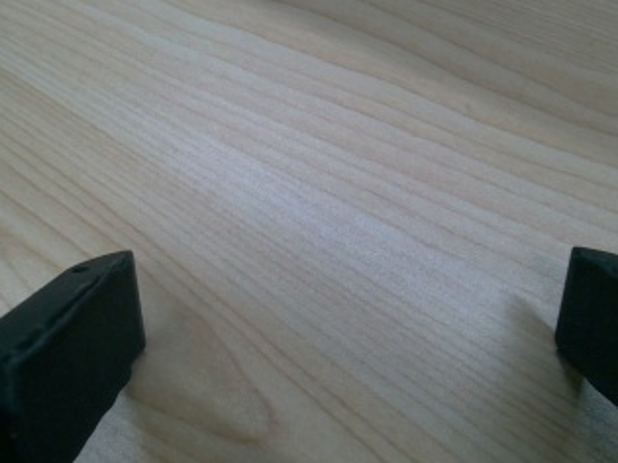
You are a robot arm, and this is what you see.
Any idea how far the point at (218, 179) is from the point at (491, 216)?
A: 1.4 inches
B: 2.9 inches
B
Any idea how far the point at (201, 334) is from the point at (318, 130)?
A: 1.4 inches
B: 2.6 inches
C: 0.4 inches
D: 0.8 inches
B
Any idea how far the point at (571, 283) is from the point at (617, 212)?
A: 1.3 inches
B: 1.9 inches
B
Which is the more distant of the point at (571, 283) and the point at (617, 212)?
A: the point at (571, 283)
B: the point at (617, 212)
B
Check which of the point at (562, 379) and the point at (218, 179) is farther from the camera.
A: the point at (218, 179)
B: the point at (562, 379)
A
